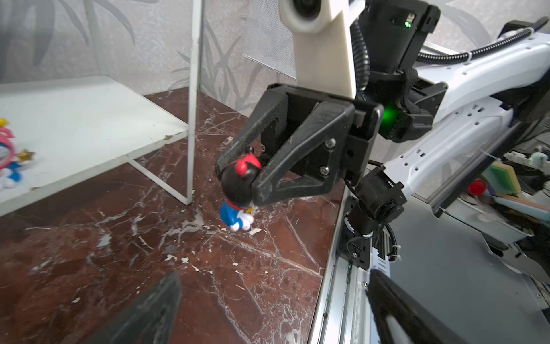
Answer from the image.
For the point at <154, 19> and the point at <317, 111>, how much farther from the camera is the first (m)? roughly 0.484 metres
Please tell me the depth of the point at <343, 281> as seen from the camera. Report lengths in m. roughly 0.368 metres
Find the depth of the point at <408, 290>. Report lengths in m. roughly 0.392 metres
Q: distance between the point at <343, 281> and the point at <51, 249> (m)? roughly 0.466 metres
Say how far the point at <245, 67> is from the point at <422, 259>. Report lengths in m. roughly 0.799 metres
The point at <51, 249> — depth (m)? roughly 0.273 metres
